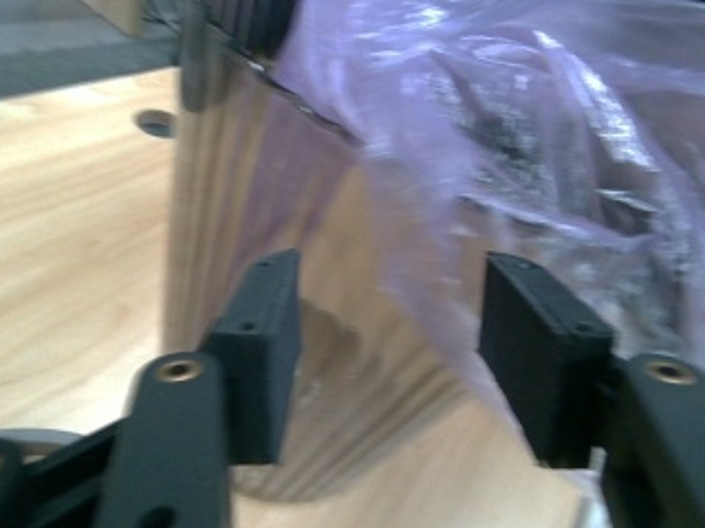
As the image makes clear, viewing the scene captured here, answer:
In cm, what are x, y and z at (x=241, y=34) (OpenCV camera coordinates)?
(-3.3, -6.9, 14.2)

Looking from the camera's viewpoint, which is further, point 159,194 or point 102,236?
point 159,194

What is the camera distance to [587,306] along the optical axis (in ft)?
0.269

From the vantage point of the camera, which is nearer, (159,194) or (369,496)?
(369,496)

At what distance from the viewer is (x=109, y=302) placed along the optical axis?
1.106 feet

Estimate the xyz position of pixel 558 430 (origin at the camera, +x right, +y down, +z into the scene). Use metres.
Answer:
(0.034, 0.027, 0.078)

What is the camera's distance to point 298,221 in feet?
0.542

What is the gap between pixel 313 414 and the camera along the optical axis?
223 mm

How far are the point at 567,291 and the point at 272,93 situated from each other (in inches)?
4.02

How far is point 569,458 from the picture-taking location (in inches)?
3.12

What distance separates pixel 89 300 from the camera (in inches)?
13.08

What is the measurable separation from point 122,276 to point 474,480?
0.991 feet

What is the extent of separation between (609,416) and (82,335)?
0.326 meters

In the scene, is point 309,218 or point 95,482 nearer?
point 95,482

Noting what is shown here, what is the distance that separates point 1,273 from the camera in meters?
0.321

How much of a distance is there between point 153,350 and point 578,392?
1.003 feet

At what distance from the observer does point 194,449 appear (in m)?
0.056

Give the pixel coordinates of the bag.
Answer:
(565,141)
